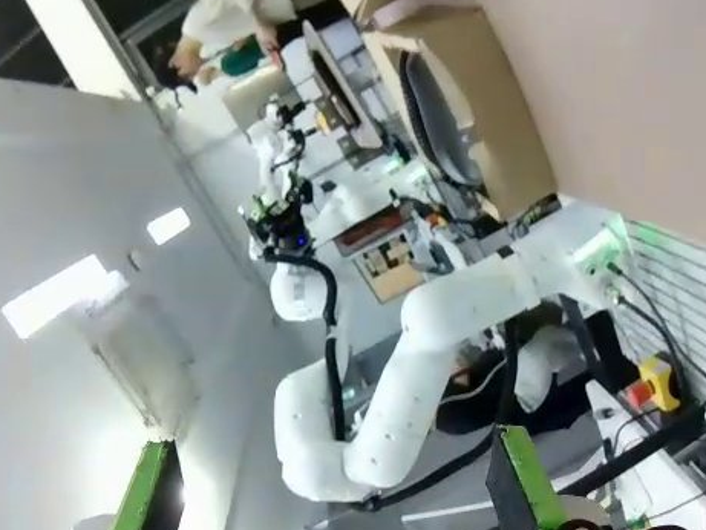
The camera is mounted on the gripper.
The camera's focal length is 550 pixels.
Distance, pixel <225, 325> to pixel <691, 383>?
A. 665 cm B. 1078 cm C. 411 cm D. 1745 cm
C

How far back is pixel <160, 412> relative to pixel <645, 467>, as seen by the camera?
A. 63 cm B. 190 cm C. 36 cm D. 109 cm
B

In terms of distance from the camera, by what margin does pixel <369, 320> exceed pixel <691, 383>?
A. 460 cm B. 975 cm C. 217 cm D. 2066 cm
A

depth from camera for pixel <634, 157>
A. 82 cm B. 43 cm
B

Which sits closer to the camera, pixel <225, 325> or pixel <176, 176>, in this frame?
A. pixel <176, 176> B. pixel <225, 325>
B

